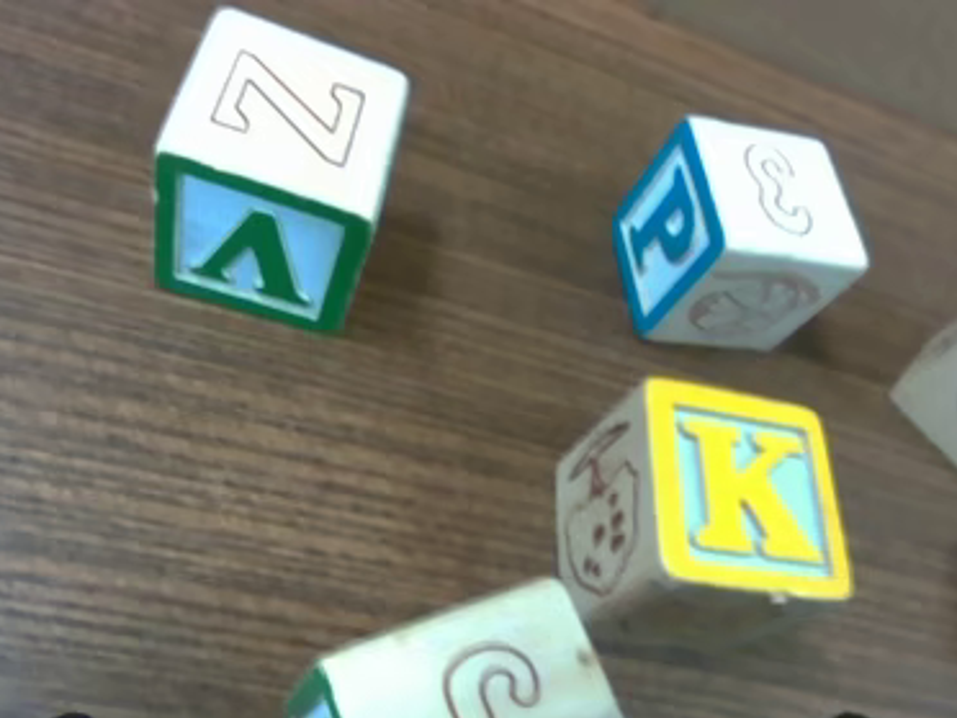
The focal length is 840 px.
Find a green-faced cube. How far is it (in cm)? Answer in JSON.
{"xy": [276, 142], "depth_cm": 11.3}
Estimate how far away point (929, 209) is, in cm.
21.4
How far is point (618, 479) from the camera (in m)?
0.118
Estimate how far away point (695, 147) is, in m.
0.143
